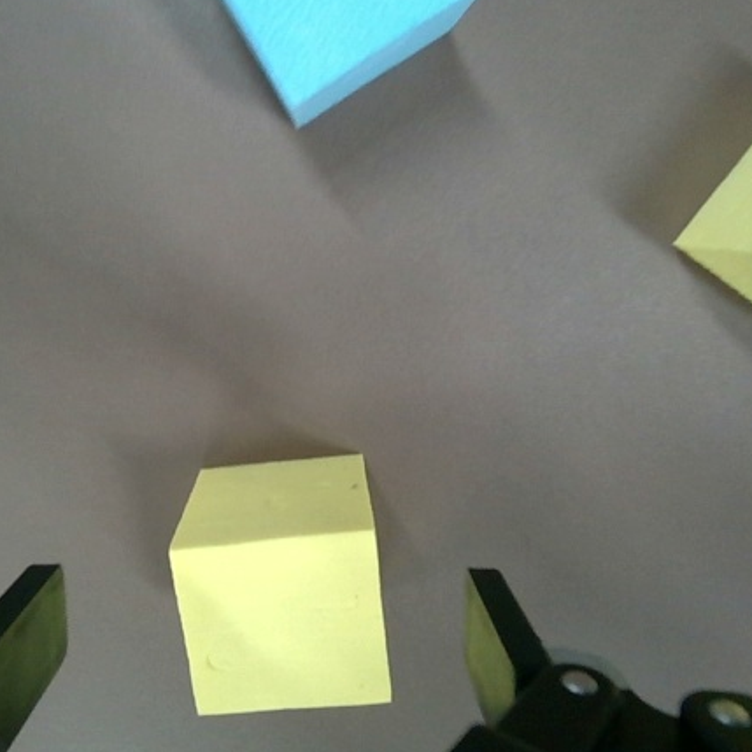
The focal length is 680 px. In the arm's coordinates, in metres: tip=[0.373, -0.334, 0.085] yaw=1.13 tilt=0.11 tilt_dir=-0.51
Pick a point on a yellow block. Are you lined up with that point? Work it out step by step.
Yellow block: at (272, 551)
Going straight down, the gripper lands at: (275, 517)
Error right in the image ≈ -0.001 m
Error up in the image ≈ -0.006 m
Image right, in the arm's axes = (cos(yaw), sin(yaw)) = (cos(1.13), sin(1.13)) = (0.427, 0.904)
Image up, in the arm's axes = (-sin(yaw), cos(yaw)) = (-0.904, 0.427)
Move = error right * image right + error up * image up = -0.001 * (0.427, 0.904) + (-0.006) * (-0.904, 0.427) = (0.005, -0.003) m
Goal = tip + move = (0.373, -0.334) + (0.005, -0.003) = (0.378, -0.337) m
Distance to move = sqrt(0.005^2 + (-0.003)^2) = 0.006 m
Lined up (within 0.02 m)? 0.006 < 0.02, so yes
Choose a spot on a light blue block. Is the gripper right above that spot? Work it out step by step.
Light blue block: at (330, 0)
Going straight down, the gripper lands at: (275, 517)
Error right in the image ≈ 0.018 m
Error up in the image ≈ 0.145 m
Image right, in the arm's axes = (cos(yaw), sin(yaw)) = (cos(1.13), sin(1.13)) = (0.427, 0.904)
Image up, in the arm's axes = (-sin(yaw), cos(yaw)) = (-0.904, 0.427)
Move = error right * image right + error up * image up = 0.018 * (0.427, 0.904) + 0.145 * (-0.904, 0.427) = (-0.123, 0.078) m
Goal = tip + move = (0.373, -0.334) + (-0.123, 0.078) = (0.250, -0.256) m
Distance to move = sqrt((-0.123)^2 + 0.078^2) = 0.146 m
Lined up (within 0.02 m)? 0.146 >= 0.02, so no
